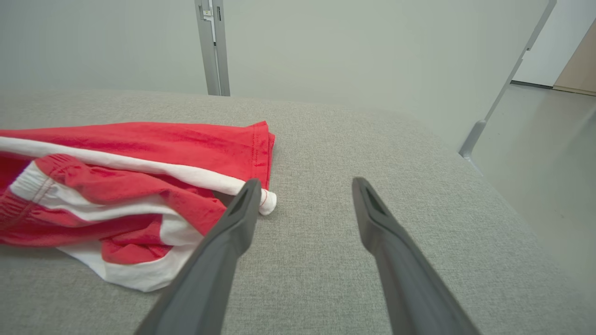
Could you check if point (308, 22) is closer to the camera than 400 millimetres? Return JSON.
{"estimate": false}
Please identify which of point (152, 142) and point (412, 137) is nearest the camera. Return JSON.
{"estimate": "point (152, 142)"}
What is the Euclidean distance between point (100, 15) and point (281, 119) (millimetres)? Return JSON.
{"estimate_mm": 685}
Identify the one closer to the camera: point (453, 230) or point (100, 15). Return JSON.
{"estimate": "point (453, 230)"}
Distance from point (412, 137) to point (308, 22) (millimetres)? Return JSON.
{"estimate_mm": 490}
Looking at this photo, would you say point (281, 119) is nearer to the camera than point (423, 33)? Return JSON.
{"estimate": true}
